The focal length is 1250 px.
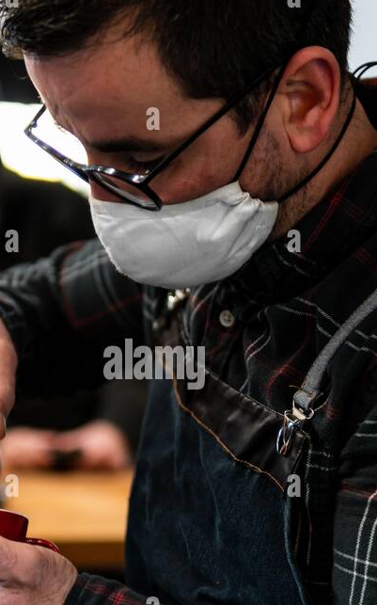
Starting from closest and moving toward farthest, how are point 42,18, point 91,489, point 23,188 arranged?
point 42,18
point 91,489
point 23,188

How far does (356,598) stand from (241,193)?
0.95 ft

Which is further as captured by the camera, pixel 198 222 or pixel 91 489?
pixel 91 489

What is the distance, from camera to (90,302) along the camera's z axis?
1.21 meters

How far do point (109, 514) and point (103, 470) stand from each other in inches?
18.3

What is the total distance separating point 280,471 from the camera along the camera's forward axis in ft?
2.91

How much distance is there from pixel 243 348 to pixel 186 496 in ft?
0.44

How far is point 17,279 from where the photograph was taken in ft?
4.02

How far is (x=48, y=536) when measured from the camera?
1754mm

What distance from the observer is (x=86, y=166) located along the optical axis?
0.89 metres

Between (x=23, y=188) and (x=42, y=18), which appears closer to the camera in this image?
(x=42, y=18)

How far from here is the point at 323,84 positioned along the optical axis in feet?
2.89

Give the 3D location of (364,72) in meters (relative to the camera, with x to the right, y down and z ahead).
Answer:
(0.15, -0.20, 1.12)

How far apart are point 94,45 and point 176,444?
0.36 meters

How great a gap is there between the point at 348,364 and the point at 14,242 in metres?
1.37

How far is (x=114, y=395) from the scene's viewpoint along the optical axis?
269 centimetres

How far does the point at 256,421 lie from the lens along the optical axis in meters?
0.93

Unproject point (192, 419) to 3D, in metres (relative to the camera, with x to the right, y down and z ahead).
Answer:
(0.00, 0.09, 1.01)

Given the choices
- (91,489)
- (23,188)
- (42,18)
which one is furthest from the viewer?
(23,188)

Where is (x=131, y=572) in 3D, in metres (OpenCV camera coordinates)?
(-0.05, 0.24, 1.10)

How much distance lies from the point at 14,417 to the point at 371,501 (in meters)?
1.91

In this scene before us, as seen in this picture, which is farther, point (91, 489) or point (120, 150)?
point (91, 489)

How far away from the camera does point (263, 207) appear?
89 cm
